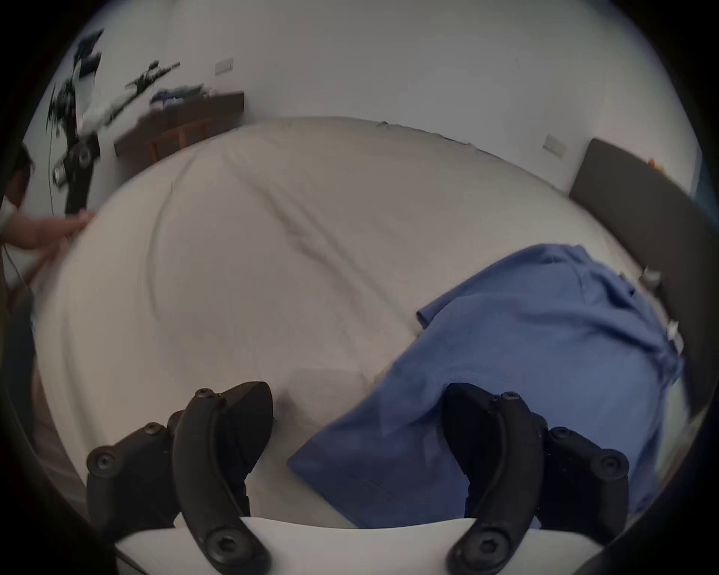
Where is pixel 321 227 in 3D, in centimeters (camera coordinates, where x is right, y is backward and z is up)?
(-3.2, -17.0, 5.1)

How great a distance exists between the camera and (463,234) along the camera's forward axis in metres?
0.20

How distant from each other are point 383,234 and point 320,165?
188 mm

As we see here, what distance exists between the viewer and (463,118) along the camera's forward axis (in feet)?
2.73

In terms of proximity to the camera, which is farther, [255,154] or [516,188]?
[516,188]

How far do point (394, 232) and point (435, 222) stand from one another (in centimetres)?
5.8

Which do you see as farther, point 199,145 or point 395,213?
point 199,145

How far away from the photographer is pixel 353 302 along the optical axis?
12.5 centimetres

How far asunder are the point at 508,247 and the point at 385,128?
78.8 centimetres

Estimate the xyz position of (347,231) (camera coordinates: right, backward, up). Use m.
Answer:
(-0.010, -0.170, 0.046)

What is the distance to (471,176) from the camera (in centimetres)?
39.2

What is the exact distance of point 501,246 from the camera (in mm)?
202

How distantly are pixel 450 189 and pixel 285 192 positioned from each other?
0.800ft

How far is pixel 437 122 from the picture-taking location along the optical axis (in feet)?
2.92

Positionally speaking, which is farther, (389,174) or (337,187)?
(389,174)

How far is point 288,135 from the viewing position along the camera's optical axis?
439 millimetres

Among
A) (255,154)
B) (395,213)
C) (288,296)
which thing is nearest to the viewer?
(288,296)

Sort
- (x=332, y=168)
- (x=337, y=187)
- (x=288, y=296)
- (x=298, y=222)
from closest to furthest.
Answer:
(x=288, y=296)
(x=298, y=222)
(x=337, y=187)
(x=332, y=168)

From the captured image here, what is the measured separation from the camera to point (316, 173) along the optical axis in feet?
0.83

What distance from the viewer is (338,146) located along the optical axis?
376 millimetres

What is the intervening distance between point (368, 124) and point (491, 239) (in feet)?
2.76

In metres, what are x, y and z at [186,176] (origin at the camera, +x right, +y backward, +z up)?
(-0.284, -0.241, 0.185)

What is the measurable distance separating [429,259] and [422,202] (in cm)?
10.9
